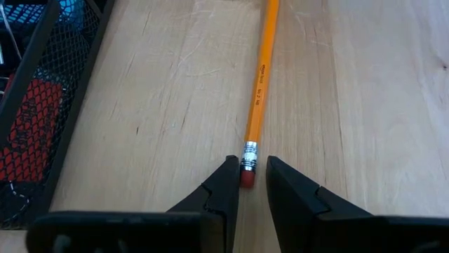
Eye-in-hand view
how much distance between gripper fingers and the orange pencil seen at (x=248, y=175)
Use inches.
0.6 inches
